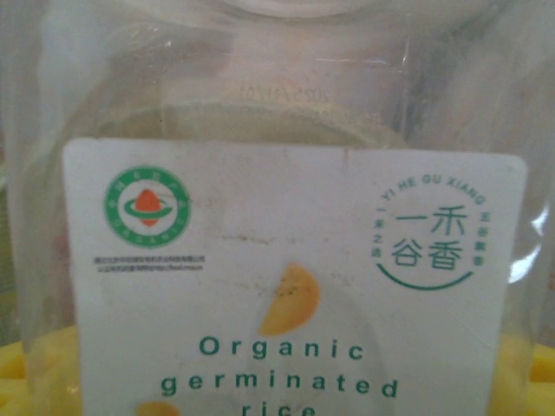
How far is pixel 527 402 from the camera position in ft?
0.192

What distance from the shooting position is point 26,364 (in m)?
0.064

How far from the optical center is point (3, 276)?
15.9cm
